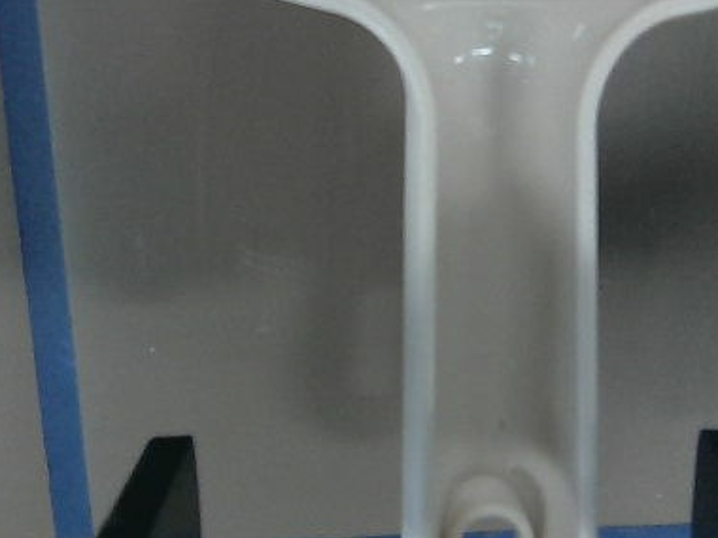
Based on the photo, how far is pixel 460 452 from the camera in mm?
165

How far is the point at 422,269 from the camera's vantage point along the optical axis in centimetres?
16.2

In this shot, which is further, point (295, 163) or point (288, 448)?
point (288, 448)

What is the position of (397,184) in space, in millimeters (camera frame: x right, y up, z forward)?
(9, 20, 210)

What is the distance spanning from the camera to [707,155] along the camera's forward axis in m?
0.210

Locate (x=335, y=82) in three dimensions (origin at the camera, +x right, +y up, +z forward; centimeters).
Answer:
(-0.5, 4.3, 20.3)

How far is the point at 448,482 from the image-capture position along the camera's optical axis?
6.45 inches

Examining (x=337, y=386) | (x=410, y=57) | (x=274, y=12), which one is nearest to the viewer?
(x=410, y=57)

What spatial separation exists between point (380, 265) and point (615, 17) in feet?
0.272

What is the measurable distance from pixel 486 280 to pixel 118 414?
11.0 centimetres

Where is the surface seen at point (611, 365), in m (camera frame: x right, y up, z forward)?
(0.064, -0.024, 0.224)

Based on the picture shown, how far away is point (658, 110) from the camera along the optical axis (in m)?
0.206

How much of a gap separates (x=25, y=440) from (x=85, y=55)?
0.098m

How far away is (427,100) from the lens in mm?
156

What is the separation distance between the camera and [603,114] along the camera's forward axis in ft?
0.676

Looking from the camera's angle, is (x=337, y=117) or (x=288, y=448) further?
(x=288, y=448)

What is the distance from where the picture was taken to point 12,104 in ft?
0.664

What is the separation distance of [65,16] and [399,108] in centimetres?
7.8

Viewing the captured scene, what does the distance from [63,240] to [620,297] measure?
5.37 inches

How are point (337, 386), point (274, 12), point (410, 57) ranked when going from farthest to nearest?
point (337, 386)
point (274, 12)
point (410, 57)

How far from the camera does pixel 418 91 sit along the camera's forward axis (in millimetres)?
156

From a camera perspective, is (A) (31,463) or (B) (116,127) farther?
(A) (31,463)

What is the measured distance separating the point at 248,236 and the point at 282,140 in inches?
0.98
